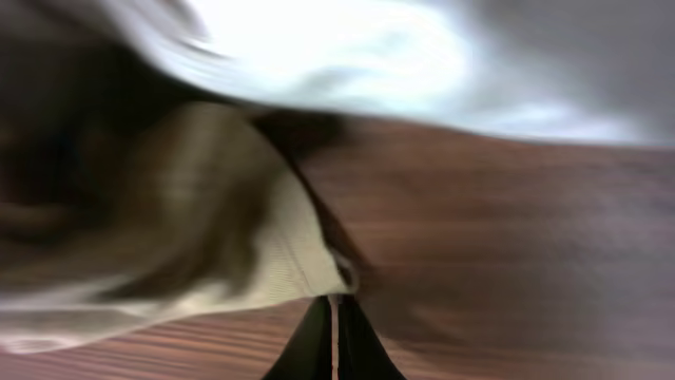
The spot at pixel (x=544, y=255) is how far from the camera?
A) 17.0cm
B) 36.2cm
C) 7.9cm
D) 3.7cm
C

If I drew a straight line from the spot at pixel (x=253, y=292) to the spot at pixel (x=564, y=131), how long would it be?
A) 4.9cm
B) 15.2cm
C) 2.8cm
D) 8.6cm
D

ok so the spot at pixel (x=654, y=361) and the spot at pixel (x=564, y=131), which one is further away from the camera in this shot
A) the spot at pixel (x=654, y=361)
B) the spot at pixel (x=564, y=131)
A

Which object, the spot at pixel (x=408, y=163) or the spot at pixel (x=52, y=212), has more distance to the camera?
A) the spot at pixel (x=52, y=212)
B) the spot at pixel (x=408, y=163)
A

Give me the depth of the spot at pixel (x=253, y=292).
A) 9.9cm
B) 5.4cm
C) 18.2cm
A

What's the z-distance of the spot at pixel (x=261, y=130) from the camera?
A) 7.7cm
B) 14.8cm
A

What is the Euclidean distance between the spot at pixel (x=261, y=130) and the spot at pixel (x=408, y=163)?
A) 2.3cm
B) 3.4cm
B

